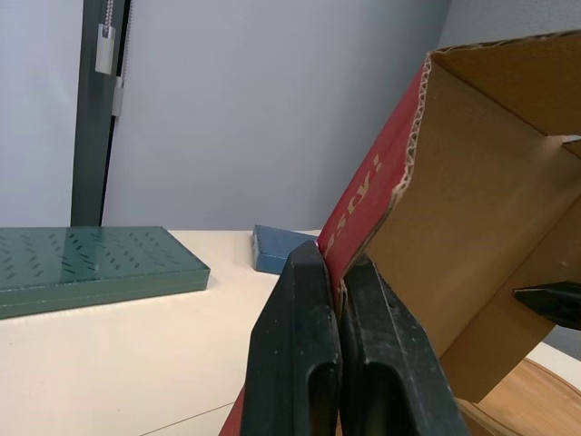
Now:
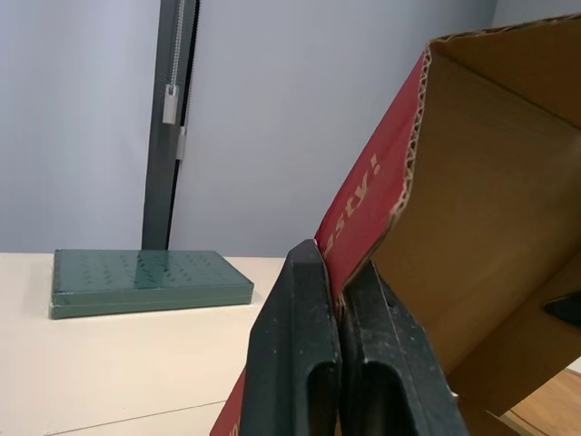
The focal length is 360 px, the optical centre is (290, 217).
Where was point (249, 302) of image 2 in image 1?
[204, 287]
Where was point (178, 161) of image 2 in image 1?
[114, 117]
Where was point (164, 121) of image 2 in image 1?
[97, 69]
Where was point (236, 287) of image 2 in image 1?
[191, 273]
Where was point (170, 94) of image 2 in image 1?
[104, 36]
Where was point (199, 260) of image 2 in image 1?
[145, 239]
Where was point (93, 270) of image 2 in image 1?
[15, 257]
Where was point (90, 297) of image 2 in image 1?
[15, 295]
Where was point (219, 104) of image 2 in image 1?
[163, 55]
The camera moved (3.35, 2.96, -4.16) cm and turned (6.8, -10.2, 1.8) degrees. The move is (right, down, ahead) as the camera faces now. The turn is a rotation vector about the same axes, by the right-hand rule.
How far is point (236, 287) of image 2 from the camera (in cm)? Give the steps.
Same point in image 1: (191, 273)
Lens distortion: small
With the camera's turn undone = (191, 273) rotated by (-6.8, 10.2, -1.8) degrees = (258, 317)
Shift in y = 317 - 287 = 30 px
Pixels from centre = 317 - 217 = 100 px
Depth = (focal length * move down - pixels from centre * move ahead) / shift = (360 * 2.96 - 100 * (-4.16)) / 30 = (1065.6 - (-416)) / 30 = 1481.6 / 30 = 49.4 cm
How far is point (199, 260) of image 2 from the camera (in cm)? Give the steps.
Same point in image 1: (145, 239)
Lens distortion: small
With the camera's turn undone = (145, 239) rotated by (-6.8, 10.2, -1.8) degrees = (215, 284)
Shift in y = 284 - 260 = 24 px
Pixels from centre = 284 - 217 = 67 px
Depth = (focal length * move down - pixels from centre * move ahead) / shift = (360 * 2.96 - 67 * (-4.16)) / 24 = (1065.6 - (-278.72)) / 24 = 1344.32 / 24 = 56.0 cm
